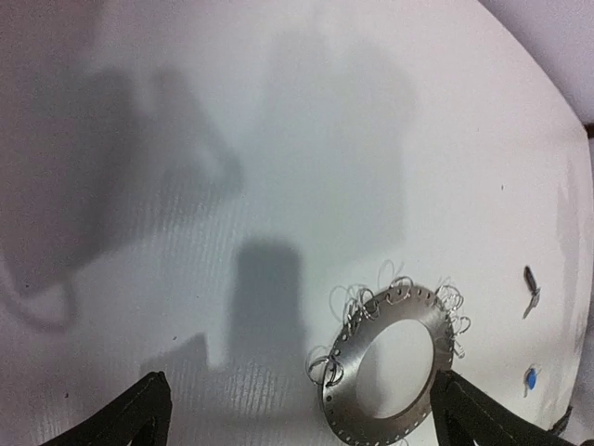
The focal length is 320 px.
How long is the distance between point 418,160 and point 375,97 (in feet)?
0.20

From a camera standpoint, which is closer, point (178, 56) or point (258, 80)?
point (178, 56)

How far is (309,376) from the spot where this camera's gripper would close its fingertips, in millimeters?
107

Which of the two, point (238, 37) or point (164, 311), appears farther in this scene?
point (238, 37)

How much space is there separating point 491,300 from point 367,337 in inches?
6.78

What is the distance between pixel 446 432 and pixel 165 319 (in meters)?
0.14

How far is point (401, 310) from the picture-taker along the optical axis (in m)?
0.22

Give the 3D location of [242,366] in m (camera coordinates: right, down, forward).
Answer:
(-0.028, 0.083, 0.172)

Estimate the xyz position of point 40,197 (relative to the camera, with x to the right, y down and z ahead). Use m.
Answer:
(-0.130, -0.014, 0.130)

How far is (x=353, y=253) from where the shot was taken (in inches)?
8.14

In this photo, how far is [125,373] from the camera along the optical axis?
0.14 m

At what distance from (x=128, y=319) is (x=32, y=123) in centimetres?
12.0

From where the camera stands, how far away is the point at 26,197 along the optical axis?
0.13 metres

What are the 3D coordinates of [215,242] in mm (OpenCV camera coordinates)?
(-41, 10, 170)

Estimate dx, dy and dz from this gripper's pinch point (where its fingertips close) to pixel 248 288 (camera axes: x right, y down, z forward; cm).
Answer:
(-2.6, -1.8, 8.4)

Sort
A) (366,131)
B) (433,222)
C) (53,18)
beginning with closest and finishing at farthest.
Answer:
1. (53,18)
2. (366,131)
3. (433,222)

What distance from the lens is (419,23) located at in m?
0.26

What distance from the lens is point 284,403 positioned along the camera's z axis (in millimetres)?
182

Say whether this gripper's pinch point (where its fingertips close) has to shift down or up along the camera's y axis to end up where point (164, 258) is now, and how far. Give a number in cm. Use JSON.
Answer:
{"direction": "up", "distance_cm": 3.6}

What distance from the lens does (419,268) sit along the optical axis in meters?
0.23

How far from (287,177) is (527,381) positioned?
0.46 meters

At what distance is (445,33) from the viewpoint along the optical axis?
27.4 centimetres

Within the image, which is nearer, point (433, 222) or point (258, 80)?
point (258, 80)

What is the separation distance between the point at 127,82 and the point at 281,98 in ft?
0.31

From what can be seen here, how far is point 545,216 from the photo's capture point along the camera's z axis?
35.6 centimetres

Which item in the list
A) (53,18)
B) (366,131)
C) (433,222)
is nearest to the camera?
(53,18)

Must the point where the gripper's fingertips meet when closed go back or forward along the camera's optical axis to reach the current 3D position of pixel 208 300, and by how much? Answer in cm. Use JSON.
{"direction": "forward", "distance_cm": 7.4}
